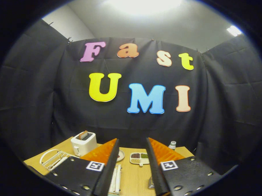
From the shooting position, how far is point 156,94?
0.855m

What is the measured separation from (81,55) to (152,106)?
98.5 cm

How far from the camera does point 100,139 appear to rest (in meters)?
0.794

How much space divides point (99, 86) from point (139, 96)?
1.279ft

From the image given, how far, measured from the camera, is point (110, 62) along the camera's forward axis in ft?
2.873

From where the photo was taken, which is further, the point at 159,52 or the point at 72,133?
the point at 159,52

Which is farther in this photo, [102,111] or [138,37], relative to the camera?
[138,37]

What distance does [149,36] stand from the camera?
94.2 centimetres

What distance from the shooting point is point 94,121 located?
2.640ft

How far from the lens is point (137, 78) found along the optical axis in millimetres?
863

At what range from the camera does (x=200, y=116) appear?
2.540ft

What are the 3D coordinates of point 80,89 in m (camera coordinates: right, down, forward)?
(-0.497, -0.100, 0.821)

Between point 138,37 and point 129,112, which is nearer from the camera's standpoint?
point 129,112

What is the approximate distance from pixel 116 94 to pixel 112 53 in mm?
519

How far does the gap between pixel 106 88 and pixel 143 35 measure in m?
0.919

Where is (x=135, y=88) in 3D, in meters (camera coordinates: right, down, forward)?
(0.038, -0.101, 0.856)

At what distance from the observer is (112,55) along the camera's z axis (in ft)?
2.902

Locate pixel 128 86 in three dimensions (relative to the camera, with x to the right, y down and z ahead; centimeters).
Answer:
(-2.3, -11.6, 85.6)

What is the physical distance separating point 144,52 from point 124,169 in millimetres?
1183

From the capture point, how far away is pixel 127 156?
564mm

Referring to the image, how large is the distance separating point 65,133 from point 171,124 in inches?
43.49
